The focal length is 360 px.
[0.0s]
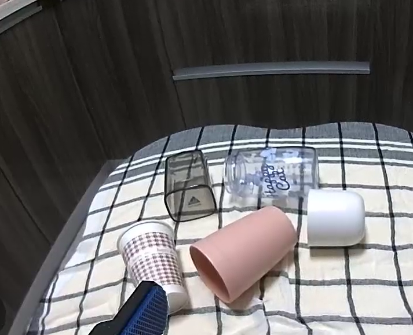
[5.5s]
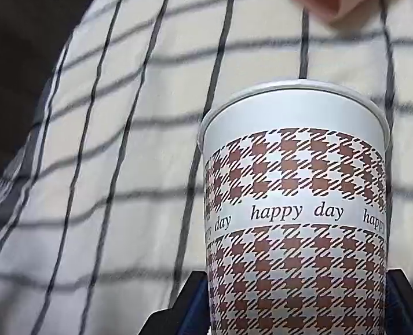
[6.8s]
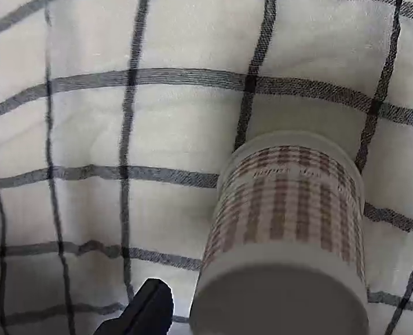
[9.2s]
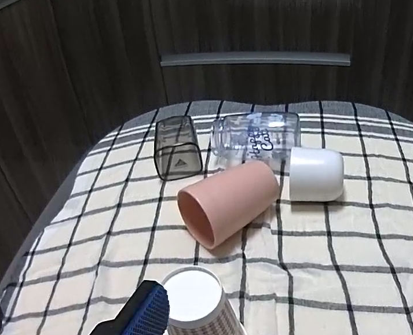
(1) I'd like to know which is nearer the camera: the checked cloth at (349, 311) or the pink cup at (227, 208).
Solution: the checked cloth
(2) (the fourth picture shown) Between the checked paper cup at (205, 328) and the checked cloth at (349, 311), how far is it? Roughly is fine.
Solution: 15 cm
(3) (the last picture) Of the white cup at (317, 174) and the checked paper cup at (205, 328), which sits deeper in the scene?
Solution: the white cup
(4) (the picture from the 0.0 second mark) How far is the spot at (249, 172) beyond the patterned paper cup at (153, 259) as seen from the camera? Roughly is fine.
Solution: 8 cm
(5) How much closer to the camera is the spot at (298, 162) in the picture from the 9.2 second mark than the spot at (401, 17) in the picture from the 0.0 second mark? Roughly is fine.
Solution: 35 cm
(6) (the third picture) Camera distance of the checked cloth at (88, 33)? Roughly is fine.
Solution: 17 cm
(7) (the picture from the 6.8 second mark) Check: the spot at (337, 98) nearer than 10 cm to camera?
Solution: no
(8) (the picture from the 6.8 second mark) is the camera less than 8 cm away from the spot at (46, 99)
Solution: no
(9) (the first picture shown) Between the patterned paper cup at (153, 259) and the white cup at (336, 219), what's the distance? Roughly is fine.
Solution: 20 cm
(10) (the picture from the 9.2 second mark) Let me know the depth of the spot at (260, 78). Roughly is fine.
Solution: 104 cm
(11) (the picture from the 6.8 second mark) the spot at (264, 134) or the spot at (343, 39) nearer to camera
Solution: the spot at (343, 39)
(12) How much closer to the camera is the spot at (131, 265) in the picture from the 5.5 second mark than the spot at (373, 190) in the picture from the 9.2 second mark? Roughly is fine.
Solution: 20 cm
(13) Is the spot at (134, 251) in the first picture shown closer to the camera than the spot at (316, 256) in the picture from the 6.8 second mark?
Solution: no
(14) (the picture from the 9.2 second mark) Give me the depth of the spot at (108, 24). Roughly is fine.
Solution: 105 cm
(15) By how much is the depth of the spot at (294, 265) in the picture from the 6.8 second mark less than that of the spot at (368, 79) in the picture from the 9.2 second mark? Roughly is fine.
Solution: 86 cm
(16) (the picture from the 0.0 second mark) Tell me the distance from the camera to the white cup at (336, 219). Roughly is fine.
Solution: 36 cm
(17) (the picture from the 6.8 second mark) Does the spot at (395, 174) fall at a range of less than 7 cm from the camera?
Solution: no
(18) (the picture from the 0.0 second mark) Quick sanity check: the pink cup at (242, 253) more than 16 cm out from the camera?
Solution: yes
